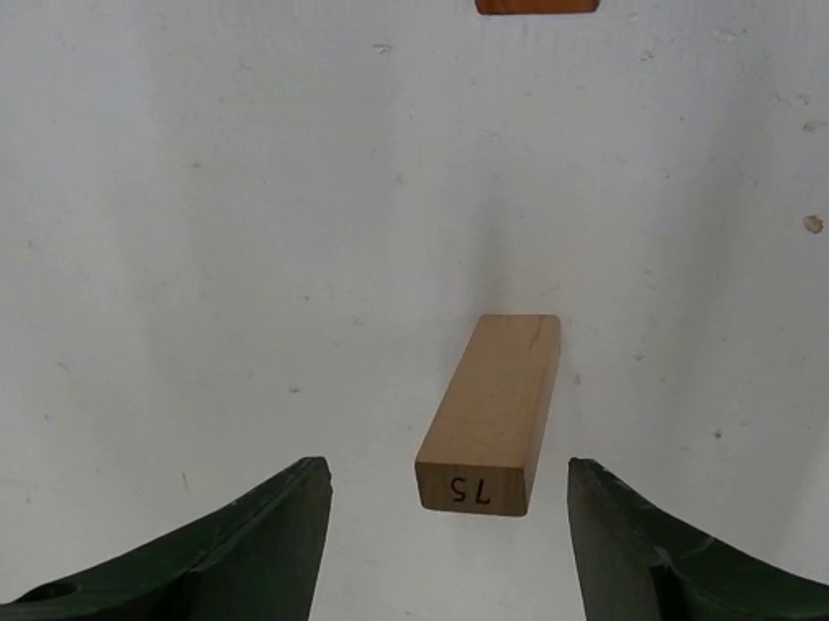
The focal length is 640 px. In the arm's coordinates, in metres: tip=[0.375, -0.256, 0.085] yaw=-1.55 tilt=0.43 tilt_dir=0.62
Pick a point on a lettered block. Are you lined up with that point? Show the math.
Lettered block: pixel (480, 451)
Going straight down, the gripper lands at: (443, 472)
Gap right in the picture: about 0.009 m
Gap up in the picture: about 0.009 m
Picture right, in the arm's axes = (cos(yaw), sin(yaw)) = (cos(-1.55), sin(-1.55)) = (0.021, -1.000)
Picture up, in the arm's axes = (-sin(yaw), cos(yaw)) = (1.000, 0.021)
Move = gap right * picture right + gap up * picture up = 0.009 * (0.021, -1.000) + 0.009 * (1.000, 0.021) = (0.009, -0.009) m
Target = tip + move = (0.375, -0.256) + (0.009, -0.009) = (0.384, -0.265) m
Length of the move = sqrt(0.009^2 + (-0.009)^2) = 0.013 m
Lined up (within 0.02 m)? 0.013 < 0.02, so yes
